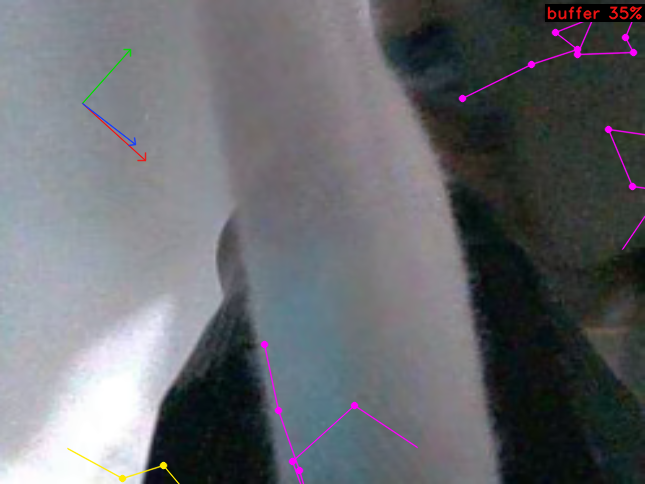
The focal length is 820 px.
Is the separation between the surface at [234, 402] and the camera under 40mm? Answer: No
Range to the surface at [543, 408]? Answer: Around 64mm
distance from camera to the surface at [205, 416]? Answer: Around 65mm
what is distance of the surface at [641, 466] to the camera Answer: Around 63mm
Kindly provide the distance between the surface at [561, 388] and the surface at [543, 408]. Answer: Around 2mm
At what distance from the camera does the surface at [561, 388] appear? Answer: Around 64mm
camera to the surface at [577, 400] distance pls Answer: Around 64mm
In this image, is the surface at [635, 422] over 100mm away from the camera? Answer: No
